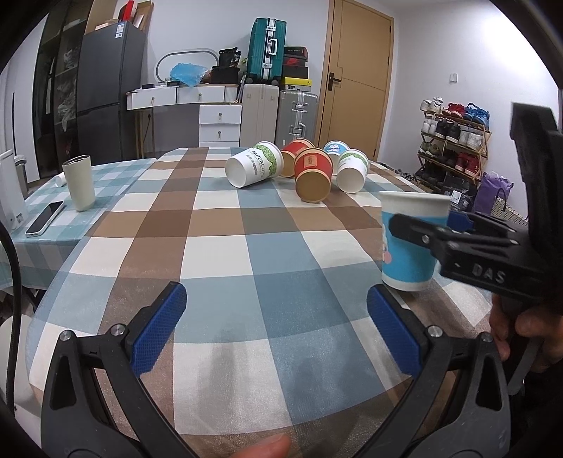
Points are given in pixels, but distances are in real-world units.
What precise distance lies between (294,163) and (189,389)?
0.354 m

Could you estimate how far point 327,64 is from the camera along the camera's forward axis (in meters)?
1.878

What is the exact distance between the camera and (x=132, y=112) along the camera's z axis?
1.470 metres

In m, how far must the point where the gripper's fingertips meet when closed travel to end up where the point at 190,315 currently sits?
0.073

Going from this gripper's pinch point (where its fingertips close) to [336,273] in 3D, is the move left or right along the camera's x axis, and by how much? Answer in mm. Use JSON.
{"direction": "right", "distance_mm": 58}

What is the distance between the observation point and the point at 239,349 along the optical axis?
4.87 inches

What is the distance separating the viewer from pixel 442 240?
0.115 m

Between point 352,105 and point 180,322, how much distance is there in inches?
105.41

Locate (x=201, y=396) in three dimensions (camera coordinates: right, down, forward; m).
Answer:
(-0.044, 0.103, 0.090)

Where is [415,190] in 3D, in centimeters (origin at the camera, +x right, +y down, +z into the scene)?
(36.6, -8.2, 48.1)

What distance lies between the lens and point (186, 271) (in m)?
0.180

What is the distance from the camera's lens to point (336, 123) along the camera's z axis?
7.427 ft

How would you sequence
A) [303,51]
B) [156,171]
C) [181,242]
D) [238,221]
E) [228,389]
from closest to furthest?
[228,389] → [181,242] → [238,221] → [156,171] → [303,51]

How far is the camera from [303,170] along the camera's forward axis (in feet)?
1.034

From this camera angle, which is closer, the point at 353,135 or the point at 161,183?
the point at 161,183

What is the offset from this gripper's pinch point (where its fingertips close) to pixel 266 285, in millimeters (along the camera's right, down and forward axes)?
(-8, 20, 47)

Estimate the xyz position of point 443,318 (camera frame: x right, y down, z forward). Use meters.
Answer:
(0.159, 0.093, 0.145)

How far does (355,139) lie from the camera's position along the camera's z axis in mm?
2411

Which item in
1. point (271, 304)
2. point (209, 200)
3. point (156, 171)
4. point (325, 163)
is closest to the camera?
point (271, 304)

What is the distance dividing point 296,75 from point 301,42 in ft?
1.960

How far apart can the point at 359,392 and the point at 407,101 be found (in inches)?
111.22

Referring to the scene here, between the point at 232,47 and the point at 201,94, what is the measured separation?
72.1cm

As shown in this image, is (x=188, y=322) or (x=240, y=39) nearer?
(x=188, y=322)

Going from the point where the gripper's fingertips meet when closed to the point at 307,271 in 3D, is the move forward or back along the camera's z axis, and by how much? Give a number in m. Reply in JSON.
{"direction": "forward", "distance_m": 0.068}

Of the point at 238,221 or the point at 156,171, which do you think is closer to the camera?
the point at 238,221

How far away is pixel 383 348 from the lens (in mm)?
126

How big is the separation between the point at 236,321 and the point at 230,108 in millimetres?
1741
